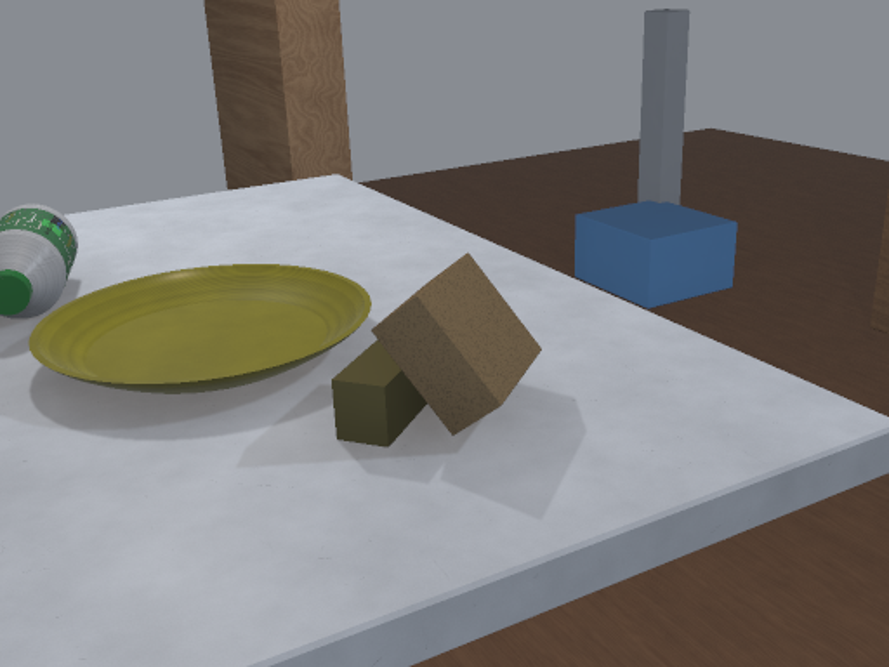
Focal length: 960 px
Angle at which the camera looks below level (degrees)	22 deg
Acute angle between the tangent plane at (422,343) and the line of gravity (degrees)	0 deg
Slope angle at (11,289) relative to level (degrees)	90 deg
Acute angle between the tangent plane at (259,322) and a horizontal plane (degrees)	0 deg
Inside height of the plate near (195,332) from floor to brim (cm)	1.9 centimeters
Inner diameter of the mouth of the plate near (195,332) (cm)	21.5 centimeters
